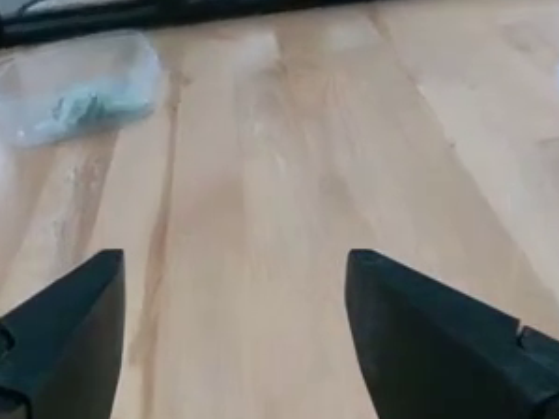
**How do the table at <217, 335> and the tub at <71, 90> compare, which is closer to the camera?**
the table

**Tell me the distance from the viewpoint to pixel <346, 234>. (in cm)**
about 34.8 centimetres

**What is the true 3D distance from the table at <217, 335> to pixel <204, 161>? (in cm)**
about 15.7 centimetres

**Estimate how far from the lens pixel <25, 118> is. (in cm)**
about 45.4 centimetres

